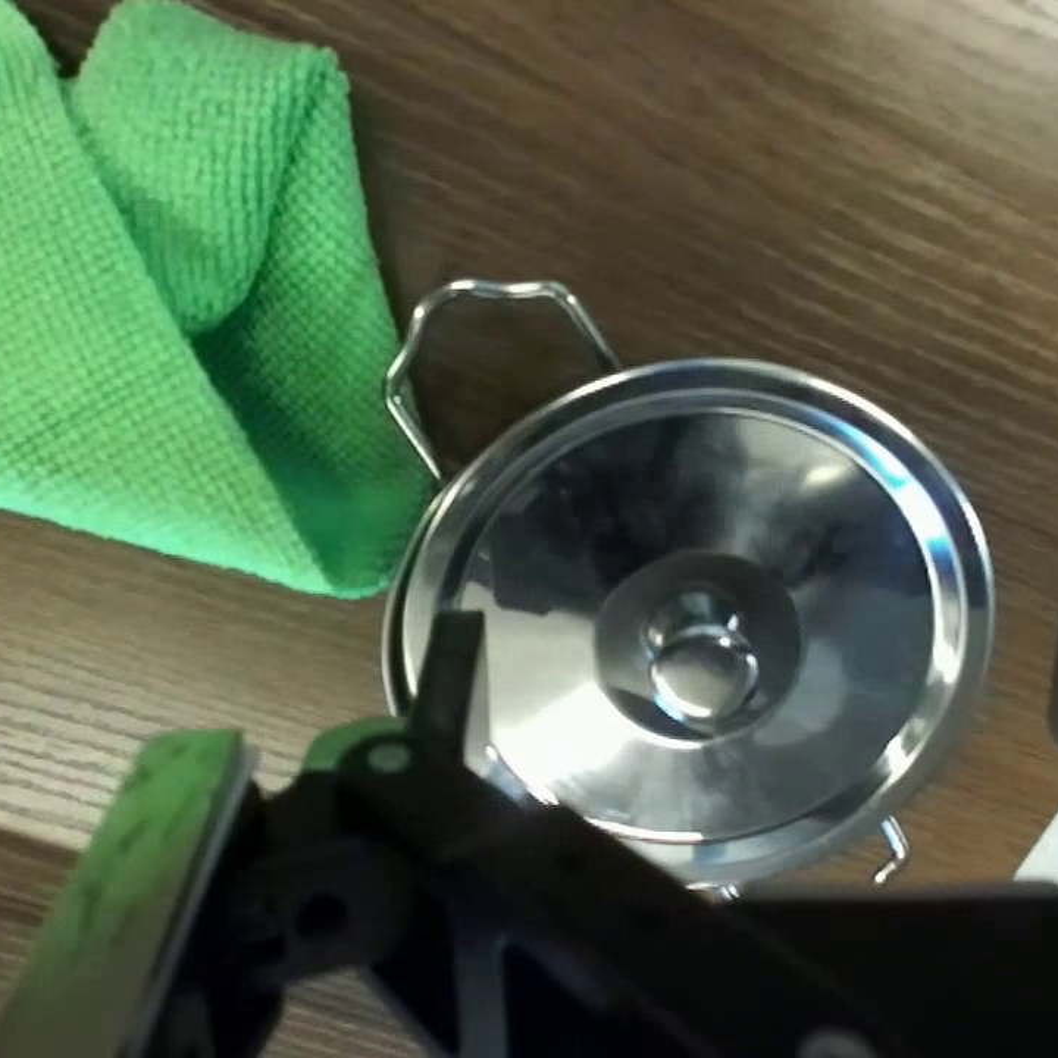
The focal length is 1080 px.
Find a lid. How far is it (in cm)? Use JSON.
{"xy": [703, 538], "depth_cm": 17.8}
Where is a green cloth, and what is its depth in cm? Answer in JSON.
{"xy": [24, 303], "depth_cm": 15.6}
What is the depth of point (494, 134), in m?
0.18
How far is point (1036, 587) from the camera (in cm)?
21.3
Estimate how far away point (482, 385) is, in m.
0.20
